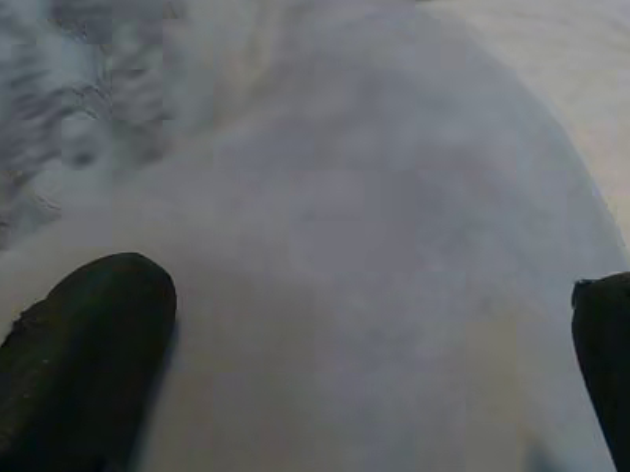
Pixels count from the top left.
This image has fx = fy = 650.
The 3D distance between the pillow seen at (362, 343) and point (542, 2) comes to 93.1 centimetres.
The pillow seen at (362, 343) lies at roughly 12.4 centimetres from the camera.
The depth of point (250, 311) is 12.0 centimetres.
When point (346, 449) and point (251, 248) are compared by distance to the camera, the closer is point (346, 449).
The distance of point (182, 300) from point (250, 311) is about 1.3 centimetres.
Of point (123, 415) and point (182, 300), the one sitting further away is point (182, 300).
Measured point to point, point (251, 248) and point (123, 415) are 5.8 centimetres apart.
From point (163, 318) to point (346, 449) it is 3.7 centimetres.
